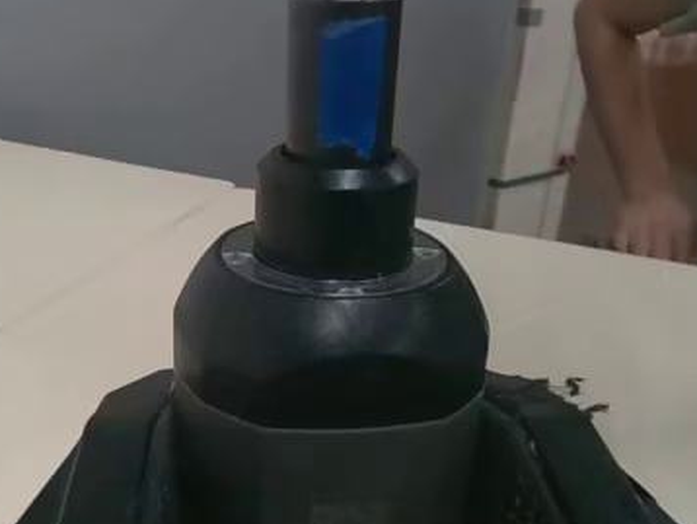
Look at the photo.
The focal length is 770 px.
<question>Give me the range from the camera to point (x=131, y=519).</question>
<answer>The depth is 62 millimetres.</answer>
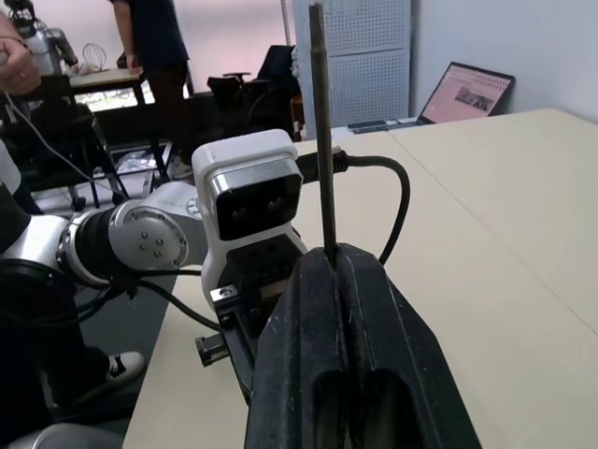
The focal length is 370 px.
<question>Give me the range from the camera to point (x=363, y=139).</question>
<answer>The depth is 754 millimetres.</answer>
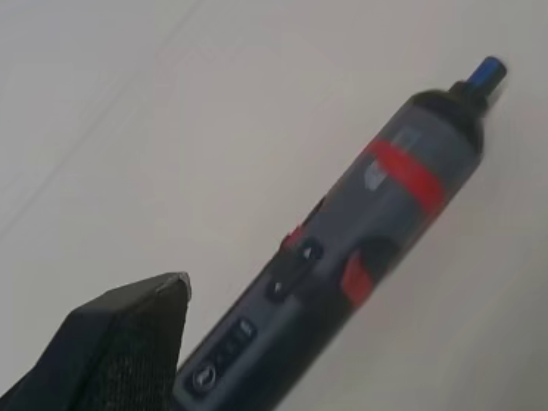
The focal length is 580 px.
<question>Give me the range from the camera to point (x=155, y=371).</question>
<answer>The depth is 86 millimetres.</answer>
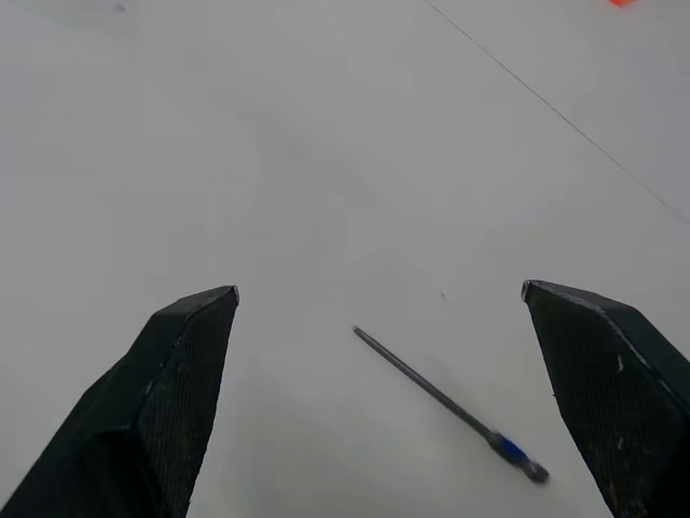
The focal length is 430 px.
<question>Give me the range from the camera to point (x=622, y=454).</question>
<answer>The depth is 66 millimetres.</answer>
